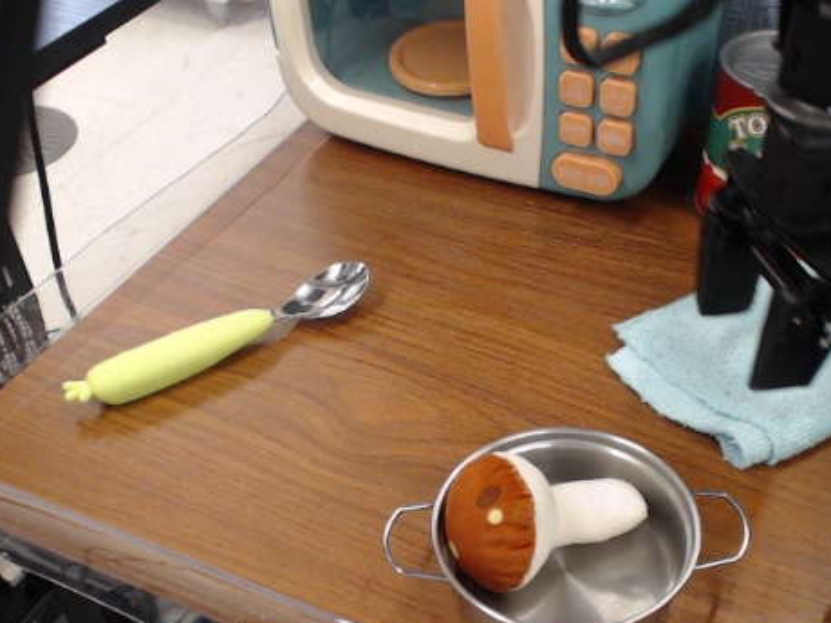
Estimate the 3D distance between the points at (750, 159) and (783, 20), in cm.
7.3
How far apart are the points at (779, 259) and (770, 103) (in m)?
0.06
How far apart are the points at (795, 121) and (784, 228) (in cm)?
4.2
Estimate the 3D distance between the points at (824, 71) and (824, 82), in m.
0.004
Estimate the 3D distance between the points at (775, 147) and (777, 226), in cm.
2.9
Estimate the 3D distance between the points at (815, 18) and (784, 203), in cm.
6.5
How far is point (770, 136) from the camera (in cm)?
41.2
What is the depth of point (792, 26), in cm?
38.0
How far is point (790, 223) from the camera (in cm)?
41.2
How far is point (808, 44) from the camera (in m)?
0.38
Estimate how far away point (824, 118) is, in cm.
38.2
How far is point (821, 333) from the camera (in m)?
0.41
